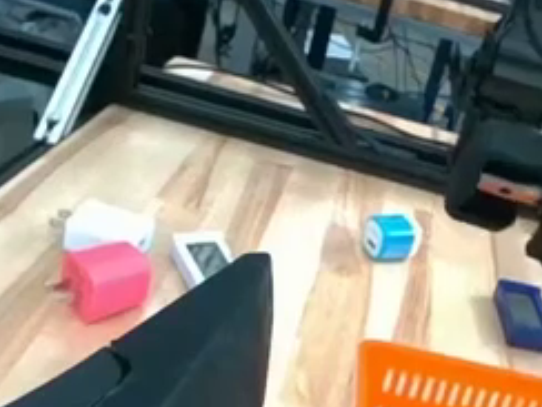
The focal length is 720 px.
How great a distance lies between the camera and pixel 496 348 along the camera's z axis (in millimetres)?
485

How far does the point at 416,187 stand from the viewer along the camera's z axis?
685mm

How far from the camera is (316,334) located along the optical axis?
0.462 metres

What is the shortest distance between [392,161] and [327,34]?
7.733 feet

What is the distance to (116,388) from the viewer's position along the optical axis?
0.070 meters

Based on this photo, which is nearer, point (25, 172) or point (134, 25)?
point (25, 172)

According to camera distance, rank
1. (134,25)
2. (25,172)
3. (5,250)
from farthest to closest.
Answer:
1. (134,25)
2. (25,172)
3. (5,250)

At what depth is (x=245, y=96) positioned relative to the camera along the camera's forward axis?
0.744 metres

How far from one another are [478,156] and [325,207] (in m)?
0.298

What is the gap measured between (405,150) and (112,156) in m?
0.280

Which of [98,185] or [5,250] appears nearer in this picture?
[5,250]

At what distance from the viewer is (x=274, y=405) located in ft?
1.315

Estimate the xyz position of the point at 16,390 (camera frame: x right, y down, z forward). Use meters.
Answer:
(-0.123, 0.091, 0.382)

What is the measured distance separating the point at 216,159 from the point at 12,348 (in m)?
0.287

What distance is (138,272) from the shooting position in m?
0.437

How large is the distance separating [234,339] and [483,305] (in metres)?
0.472

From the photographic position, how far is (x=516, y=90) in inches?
24.37

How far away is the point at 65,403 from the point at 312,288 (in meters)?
0.442

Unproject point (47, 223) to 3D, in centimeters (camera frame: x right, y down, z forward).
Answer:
(-14.8, 1.3, 51.5)

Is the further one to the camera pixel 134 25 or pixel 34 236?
pixel 134 25

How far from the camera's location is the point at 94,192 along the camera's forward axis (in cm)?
56.3

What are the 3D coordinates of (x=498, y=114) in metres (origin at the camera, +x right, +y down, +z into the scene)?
(0.209, -0.081, 0.641)

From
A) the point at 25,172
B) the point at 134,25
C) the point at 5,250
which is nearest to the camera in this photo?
the point at 5,250
